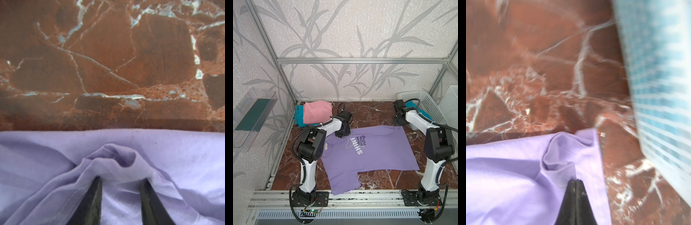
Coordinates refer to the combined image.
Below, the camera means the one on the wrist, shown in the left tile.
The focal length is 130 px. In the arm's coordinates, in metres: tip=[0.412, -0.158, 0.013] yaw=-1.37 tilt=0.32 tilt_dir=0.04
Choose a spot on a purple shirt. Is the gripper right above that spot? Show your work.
Purple shirt: pixel (214, 175)
Where the gripper would land: (119, 185)
Gap right in the picture ≈ 0.072 m
Gap up in the picture ≈ 0.006 m
Picture right, in the arm's axes = (cos(yaw), sin(yaw)) = (cos(-1.37), sin(-1.37)) = (0.199, -0.980)
Picture up, in the arm's axes = (-sin(yaw), cos(yaw)) = (0.980, 0.199)
Move = gap right × picture right + gap up × picture up = 0.072 × (0.199, -0.980) + 0.006 × (0.980, 0.199) = (0.020, -0.069) m
Goal = tip + move = (0.412, -0.158) + (0.020, -0.069) = (0.432, -0.227) m
Distance to move = √(0.020² + (-0.069)²) = 0.072 m
Lined up (within 0.02 m)? 0.072 ≥ 0.02, so no
